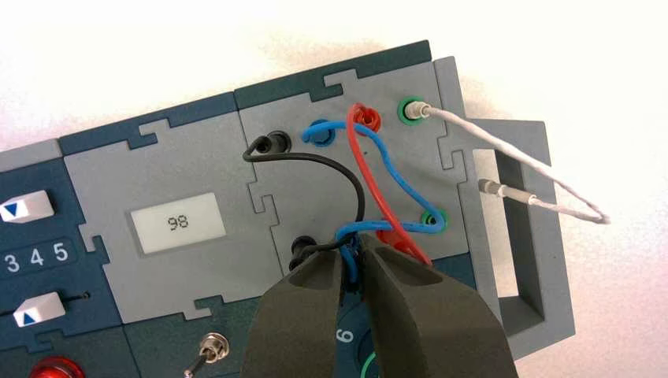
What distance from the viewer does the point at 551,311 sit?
0.176 metres

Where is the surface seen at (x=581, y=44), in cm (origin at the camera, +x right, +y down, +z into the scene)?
(17.8, -10.2, 23.7)

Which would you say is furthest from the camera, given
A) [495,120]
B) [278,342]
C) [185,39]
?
[185,39]

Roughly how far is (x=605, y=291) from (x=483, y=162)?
17.0 centimetres

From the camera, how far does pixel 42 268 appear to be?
0.609 feet

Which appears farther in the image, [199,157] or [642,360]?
[642,360]

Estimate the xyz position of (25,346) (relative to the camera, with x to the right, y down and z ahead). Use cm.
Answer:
(-17.9, 9.3, 19.4)

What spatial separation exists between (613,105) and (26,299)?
1.317ft

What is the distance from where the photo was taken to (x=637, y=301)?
263mm

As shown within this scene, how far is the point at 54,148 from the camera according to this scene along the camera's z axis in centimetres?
17.5

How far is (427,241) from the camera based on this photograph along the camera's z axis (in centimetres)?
17.4

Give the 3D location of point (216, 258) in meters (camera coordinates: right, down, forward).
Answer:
(-0.063, 0.039, 0.181)

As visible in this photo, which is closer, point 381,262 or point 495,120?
point 381,262

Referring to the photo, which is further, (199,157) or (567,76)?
(567,76)

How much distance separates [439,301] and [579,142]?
0.778 ft

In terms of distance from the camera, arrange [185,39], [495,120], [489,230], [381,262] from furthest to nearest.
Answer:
[185,39] > [489,230] > [495,120] > [381,262]

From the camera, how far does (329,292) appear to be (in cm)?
8.4

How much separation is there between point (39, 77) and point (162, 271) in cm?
20.0

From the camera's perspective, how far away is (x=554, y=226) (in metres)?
0.169

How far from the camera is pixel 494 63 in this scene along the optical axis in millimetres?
240

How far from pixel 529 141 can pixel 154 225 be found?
0.653 feet

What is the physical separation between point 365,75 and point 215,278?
13.3 cm

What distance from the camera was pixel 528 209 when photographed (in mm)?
169
